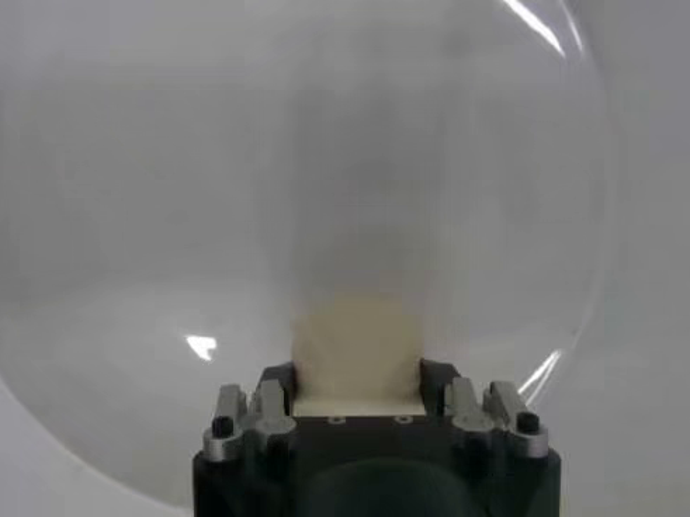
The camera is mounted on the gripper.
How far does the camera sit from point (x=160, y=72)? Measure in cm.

21.0 cm.

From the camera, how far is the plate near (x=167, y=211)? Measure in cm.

21.9 cm.

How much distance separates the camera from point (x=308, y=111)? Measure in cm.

22.6 cm.

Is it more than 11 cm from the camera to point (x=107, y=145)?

Yes.

